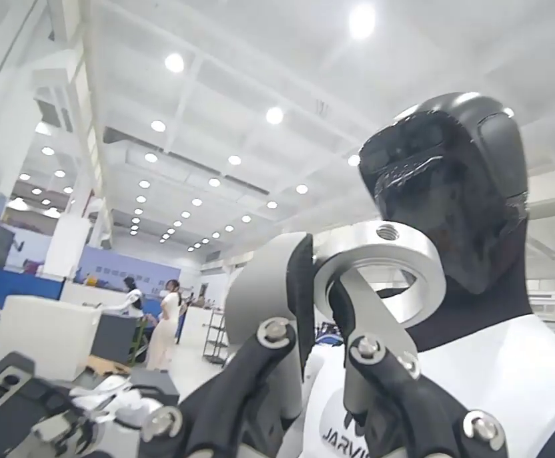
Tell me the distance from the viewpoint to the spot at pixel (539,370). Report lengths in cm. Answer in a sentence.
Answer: As far as I can tell, the spot at pixel (539,370) is 23 centimeters from the camera.
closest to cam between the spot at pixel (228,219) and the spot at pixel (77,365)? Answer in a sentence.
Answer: Of the spot at pixel (228,219) and the spot at pixel (77,365), the shallower in depth is the spot at pixel (77,365).
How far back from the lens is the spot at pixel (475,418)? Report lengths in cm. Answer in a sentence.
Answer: Along the camera's viewing axis, the spot at pixel (475,418) is 6 centimeters out.
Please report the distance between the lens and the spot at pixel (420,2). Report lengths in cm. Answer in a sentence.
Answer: Looking through the camera, the spot at pixel (420,2) is about 400 centimeters away.
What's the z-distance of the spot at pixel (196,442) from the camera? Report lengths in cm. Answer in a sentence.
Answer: The distance from the camera to the spot at pixel (196,442) is 6 centimeters.
